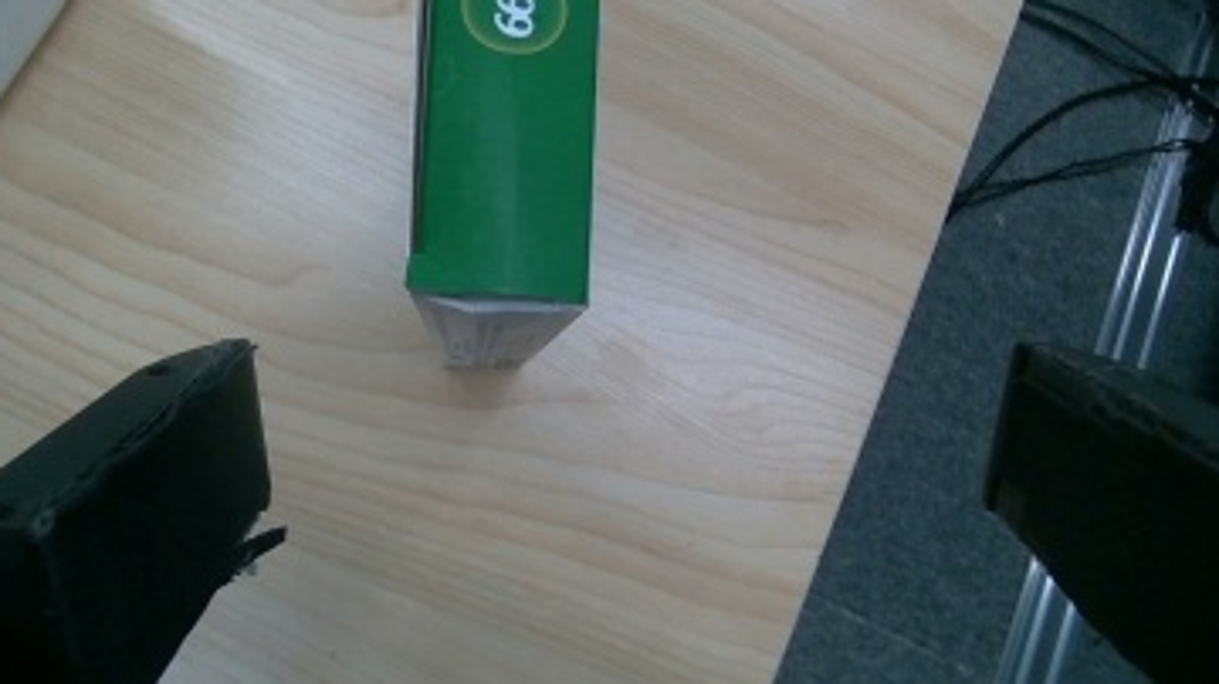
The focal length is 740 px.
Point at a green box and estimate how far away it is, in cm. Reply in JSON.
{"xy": [499, 269], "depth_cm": 10.6}
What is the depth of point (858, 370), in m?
0.267
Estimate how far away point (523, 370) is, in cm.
24.9
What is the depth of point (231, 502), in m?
0.083
